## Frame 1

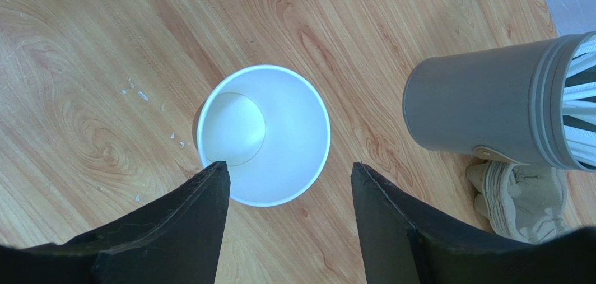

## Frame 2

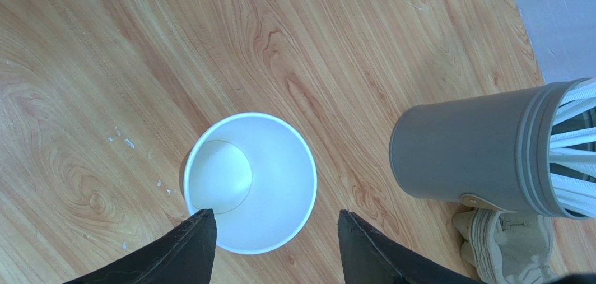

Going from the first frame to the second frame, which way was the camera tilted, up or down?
up

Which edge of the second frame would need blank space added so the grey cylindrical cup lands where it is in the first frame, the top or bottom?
bottom

